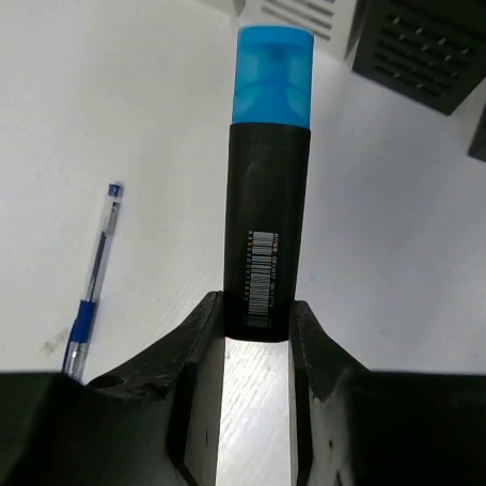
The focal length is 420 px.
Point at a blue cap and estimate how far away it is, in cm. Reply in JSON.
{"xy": [273, 64], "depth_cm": 13.2}
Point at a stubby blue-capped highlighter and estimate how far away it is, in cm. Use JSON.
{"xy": [271, 100], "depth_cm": 13.2}
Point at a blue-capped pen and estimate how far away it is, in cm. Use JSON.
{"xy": [79, 336], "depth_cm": 29.1}
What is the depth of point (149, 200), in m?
0.298
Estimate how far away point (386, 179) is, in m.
0.286
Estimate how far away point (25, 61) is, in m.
0.309
